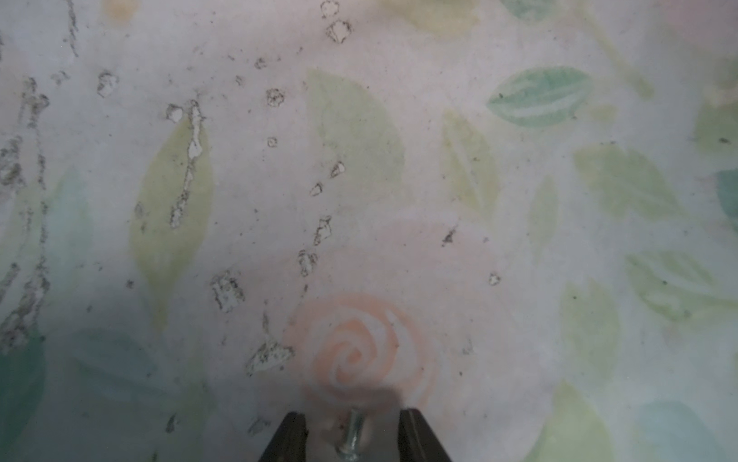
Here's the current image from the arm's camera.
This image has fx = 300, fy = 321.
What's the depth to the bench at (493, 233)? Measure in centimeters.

~10 centimeters.

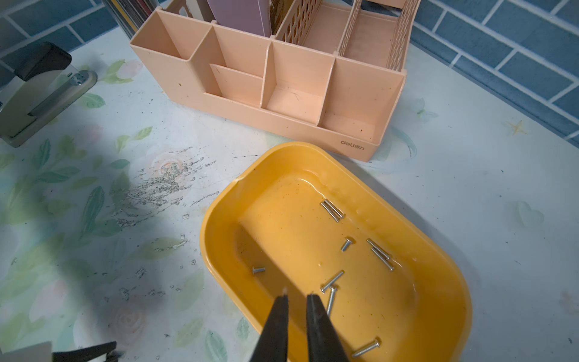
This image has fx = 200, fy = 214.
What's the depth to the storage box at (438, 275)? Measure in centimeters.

~21 centimeters.

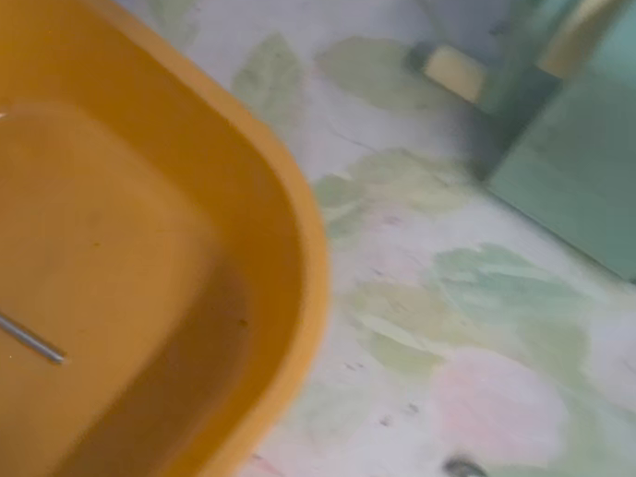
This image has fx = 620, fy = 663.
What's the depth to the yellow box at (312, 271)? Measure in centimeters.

~15 centimeters.

